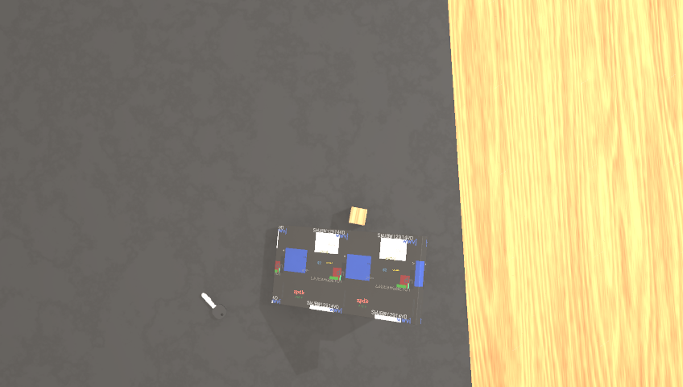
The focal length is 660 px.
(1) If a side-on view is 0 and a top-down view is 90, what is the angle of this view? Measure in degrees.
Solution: 86°
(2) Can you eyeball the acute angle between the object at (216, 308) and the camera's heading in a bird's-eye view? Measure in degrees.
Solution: 43°
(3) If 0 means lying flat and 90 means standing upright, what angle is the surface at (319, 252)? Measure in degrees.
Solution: 29°
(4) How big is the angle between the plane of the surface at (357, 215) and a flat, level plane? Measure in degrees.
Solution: 0°
